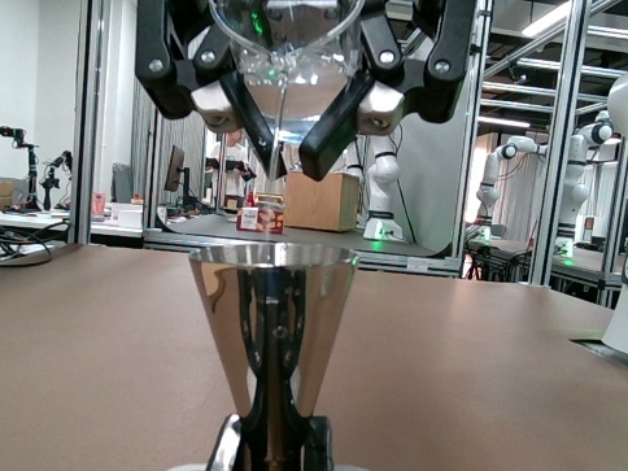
What's the additional depth of the spot at pixel x=35, y=309 compared with the tumbler at x=287, y=17 (inches)? No need to be exact. Answer in JSON.
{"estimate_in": 15}
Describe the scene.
Two grippers work above a brown tabletop, one holding a clear container and the other holding a shiny metal cup below it. Behind them is a lab-like room with metal frames, white robot arms, and a wooden-looking box on another surface. A person in light clothing is partly visible in the background.
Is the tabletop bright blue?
No, it's brown.
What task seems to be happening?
Pouring liquid into a metal cup
